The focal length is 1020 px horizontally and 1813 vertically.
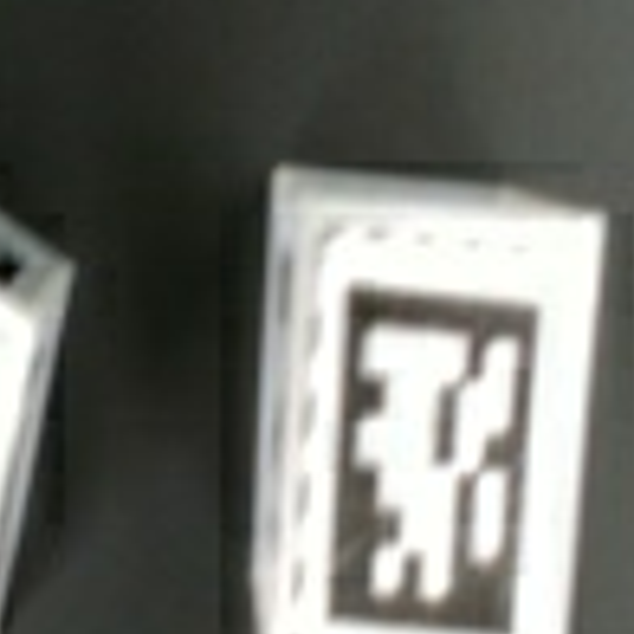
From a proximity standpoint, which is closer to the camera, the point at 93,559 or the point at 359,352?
the point at 359,352

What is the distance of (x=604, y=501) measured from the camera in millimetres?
140

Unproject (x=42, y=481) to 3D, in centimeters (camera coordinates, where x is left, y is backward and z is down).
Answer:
(3.6, -13.0, 1.2)

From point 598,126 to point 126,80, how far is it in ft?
0.198

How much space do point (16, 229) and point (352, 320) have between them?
48 mm

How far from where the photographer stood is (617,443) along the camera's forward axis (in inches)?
5.50

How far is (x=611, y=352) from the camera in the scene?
139 millimetres

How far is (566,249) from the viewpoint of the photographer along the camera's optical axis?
0.344 ft

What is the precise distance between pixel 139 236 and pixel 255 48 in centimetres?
2.0

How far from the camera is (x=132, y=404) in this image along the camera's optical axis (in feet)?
0.430

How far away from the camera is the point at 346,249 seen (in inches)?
4.01

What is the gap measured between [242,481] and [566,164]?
0.048 metres

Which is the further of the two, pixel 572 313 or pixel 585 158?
pixel 585 158

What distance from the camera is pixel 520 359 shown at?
0.345 ft

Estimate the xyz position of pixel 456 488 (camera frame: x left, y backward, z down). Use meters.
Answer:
(-0.014, -0.106, 0.010)

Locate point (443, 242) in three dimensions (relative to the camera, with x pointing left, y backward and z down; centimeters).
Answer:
(-1.2, -10.3, -0.4)

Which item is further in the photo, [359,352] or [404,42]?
[404,42]

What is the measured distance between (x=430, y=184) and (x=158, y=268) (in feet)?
0.116

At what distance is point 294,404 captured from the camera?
0.103 m

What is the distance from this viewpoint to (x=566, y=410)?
0.106 metres

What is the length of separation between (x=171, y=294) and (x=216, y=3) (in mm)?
21
